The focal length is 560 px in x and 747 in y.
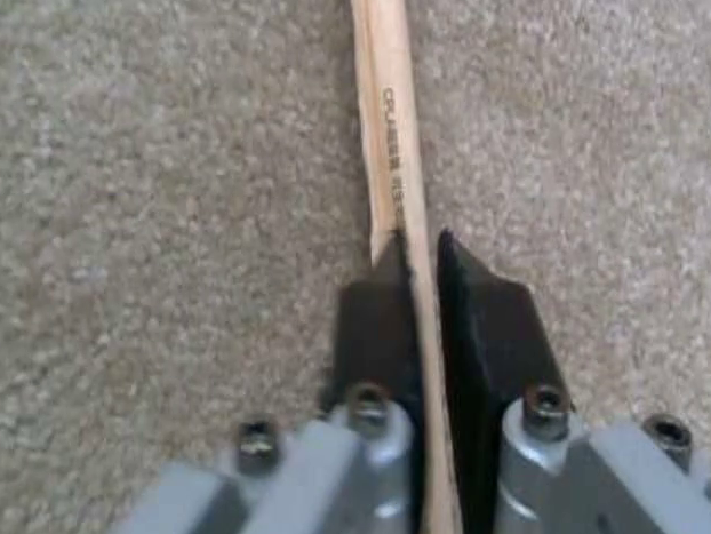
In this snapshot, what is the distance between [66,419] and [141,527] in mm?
76

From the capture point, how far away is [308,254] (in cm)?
15.6

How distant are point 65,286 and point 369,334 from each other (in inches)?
3.20

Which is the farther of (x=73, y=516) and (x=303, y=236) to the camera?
(x=303, y=236)

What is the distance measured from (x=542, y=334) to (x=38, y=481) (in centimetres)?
11.4

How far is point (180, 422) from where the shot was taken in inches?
5.40

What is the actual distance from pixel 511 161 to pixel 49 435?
0.14m

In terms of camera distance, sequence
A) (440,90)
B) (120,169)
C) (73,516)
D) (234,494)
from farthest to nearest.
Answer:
1. (440,90)
2. (120,169)
3. (73,516)
4. (234,494)

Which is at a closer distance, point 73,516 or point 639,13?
point 73,516

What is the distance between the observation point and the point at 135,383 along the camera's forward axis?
138 mm

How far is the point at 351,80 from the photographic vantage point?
0.18 m

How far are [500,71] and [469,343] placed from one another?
10.6cm

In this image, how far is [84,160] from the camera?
151 millimetres

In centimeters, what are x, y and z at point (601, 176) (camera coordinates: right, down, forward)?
(8.3, -2.3, 18.4)

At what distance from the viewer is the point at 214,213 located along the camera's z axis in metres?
0.15

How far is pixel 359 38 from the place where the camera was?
167 mm

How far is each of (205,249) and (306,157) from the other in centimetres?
3.7

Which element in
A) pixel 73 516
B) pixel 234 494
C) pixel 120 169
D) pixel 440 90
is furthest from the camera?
pixel 440 90

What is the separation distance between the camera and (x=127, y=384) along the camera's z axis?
0.449 ft

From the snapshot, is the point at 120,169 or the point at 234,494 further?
the point at 120,169

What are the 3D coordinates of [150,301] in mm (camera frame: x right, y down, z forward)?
(-52, 7, 144)

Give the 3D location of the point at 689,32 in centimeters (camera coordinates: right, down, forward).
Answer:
(13.3, -7.0, 21.5)

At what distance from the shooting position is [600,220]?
7.05 inches
